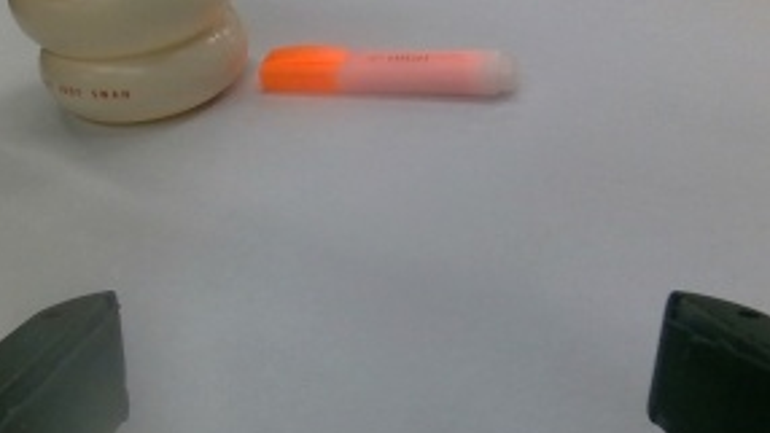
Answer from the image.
the orange marker width across (centimetres) = 2.0
range the orange marker @ [383, 68] to the cream cup @ [130, 36] (centimetres) = 11.1
the cream cup range from camera (centimetres) = 24.3
depth to the orange marker (centimetres) = 26.8
